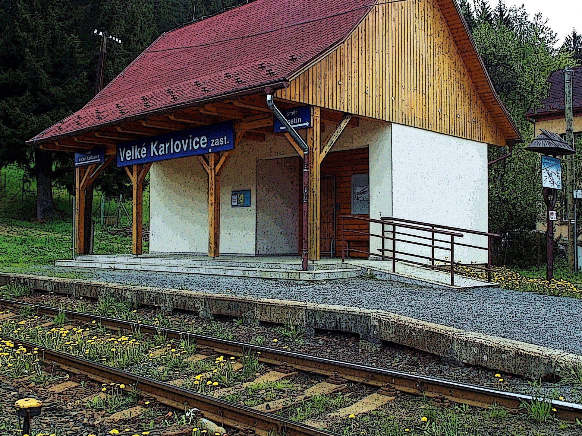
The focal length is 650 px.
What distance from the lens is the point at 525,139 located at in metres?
25.4

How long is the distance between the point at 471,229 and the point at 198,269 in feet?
25.5

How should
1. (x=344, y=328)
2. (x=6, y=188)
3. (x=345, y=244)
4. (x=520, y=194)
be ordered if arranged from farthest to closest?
1. (x=6, y=188)
2. (x=520, y=194)
3. (x=345, y=244)
4. (x=344, y=328)

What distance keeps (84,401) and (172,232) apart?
14.4m

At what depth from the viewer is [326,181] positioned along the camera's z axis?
56.0 feet

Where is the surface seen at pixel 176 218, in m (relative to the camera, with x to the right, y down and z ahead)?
(-3.49, 0.02, 19.99)

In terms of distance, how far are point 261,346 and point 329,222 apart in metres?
10.3

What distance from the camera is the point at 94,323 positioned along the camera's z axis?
30.1 feet

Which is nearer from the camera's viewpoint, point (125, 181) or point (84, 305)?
point (84, 305)

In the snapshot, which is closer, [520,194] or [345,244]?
[345,244]

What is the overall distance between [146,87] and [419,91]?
8134 mm

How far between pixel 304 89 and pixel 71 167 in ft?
62.6

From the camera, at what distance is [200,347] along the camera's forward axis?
759 cm

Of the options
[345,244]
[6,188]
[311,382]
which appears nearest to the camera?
[311,382]

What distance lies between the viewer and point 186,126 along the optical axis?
15.6m

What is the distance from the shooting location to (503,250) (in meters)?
21.0

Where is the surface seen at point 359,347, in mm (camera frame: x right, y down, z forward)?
(772, 1463, 7308)

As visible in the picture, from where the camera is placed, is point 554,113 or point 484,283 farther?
point 554,113

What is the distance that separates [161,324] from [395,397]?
4300 millimetres

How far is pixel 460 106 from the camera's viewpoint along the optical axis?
17.3 meters

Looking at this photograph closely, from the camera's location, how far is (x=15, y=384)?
6.56 meters

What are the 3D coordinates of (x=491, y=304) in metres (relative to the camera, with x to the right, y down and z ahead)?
(2.99, 1.29, 9.60)

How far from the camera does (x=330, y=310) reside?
303 inches
